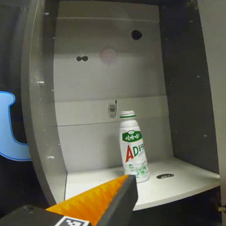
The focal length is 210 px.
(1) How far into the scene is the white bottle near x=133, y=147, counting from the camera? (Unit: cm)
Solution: 47.6 centimeters
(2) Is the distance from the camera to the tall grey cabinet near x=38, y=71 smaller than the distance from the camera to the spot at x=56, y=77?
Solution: Yes
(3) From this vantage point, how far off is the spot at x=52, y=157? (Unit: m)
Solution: 0.437 meters
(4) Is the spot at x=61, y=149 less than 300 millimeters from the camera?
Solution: No
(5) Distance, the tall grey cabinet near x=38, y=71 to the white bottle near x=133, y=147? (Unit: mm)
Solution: 283 millimeters
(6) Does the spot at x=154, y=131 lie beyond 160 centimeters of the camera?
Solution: No
